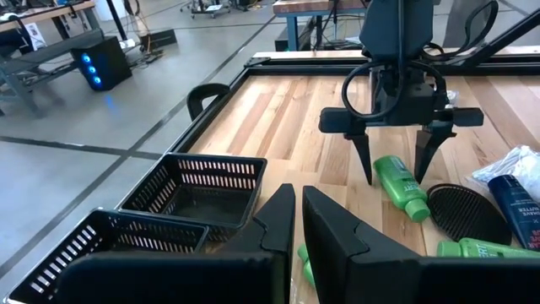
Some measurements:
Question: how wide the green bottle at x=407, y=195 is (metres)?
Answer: Close to 0.037 m.

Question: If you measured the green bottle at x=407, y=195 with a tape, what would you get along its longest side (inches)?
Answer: around 3.7 in

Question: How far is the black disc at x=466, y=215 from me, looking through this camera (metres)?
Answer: It's about 0.312 m away.

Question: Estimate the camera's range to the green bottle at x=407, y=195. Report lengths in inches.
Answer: Looks like 12.8 in.

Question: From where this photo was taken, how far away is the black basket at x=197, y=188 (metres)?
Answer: About 0.408 m from the camera.

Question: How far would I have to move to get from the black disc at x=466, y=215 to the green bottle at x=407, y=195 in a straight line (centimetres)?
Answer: Around 6.7 cm.

